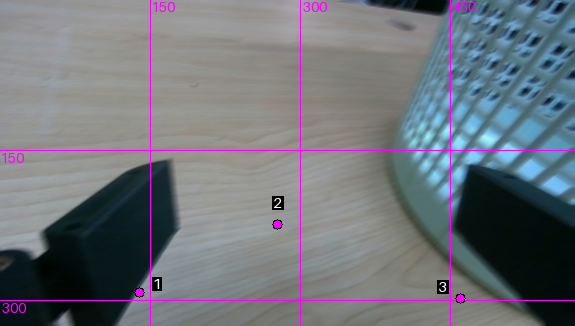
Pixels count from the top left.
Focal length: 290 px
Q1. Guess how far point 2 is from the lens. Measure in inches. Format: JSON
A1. {"result_in": 6.3}

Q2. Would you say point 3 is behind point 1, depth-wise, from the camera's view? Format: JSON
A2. {"result": true}

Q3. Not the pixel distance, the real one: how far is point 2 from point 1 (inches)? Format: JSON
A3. {"result_in": 2.8}

